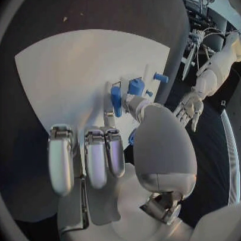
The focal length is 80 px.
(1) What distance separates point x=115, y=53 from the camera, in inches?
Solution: 4 in, roughly.
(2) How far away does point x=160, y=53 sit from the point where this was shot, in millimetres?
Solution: It's 203 mm away.
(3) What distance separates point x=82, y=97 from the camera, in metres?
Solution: Point x=82, y=97 sits about 0.11 m away.
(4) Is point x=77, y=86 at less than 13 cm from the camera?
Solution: Yes
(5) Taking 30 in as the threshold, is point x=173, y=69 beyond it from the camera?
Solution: No
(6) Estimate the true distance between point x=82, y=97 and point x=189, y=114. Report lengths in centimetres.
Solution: 43 cm
